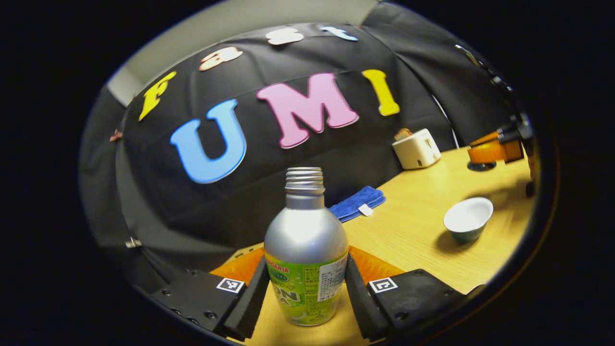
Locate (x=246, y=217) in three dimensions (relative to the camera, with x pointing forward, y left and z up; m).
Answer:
(0.496, 0.213, -0.170)

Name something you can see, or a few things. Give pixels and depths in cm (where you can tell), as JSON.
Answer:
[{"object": "open teacup", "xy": [467, 218]}, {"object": "silver bottle", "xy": [305, 250], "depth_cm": 8.1}]

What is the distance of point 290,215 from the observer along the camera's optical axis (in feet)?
0.32

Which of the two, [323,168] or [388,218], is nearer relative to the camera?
[388,218]

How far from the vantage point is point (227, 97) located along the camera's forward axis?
443 millimetres

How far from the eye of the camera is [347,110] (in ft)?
1.69

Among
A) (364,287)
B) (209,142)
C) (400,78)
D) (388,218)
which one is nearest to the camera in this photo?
(364,287)

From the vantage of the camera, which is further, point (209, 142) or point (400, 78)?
point (400, 78)

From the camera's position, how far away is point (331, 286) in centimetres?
8.4

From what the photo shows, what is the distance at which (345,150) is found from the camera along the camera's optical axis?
543 millimetres

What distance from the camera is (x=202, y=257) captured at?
0.43 meters

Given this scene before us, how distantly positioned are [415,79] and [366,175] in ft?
2.36

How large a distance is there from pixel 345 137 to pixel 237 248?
2.119ft

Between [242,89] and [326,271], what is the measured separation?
0.62m

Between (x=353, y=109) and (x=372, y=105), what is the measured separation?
0.369ft

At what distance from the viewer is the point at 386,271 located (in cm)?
7.8

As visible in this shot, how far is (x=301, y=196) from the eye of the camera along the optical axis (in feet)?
0.32

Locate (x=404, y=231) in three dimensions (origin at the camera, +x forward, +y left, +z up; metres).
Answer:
(0.244, -0.198, -0.128)
